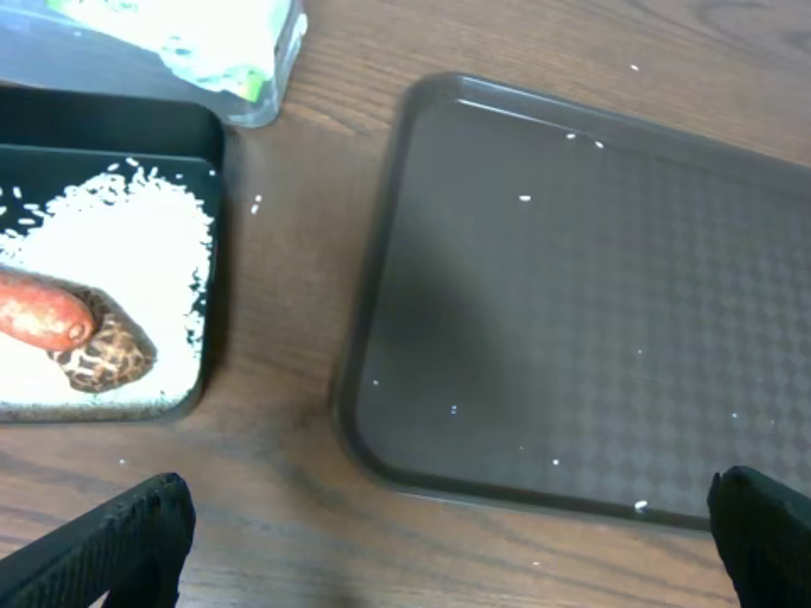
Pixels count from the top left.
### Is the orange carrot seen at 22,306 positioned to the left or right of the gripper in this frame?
Left.

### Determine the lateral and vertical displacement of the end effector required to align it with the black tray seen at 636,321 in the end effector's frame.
Right by 12.3 cm, down by 10.0 cm.

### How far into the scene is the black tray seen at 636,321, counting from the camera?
36.9 cm.

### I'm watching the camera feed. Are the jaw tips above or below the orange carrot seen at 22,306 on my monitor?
Below.

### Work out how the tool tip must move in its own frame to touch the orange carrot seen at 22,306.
Left by 19.3 cm, down by 3.5 cm, forward by 14.7 cm.

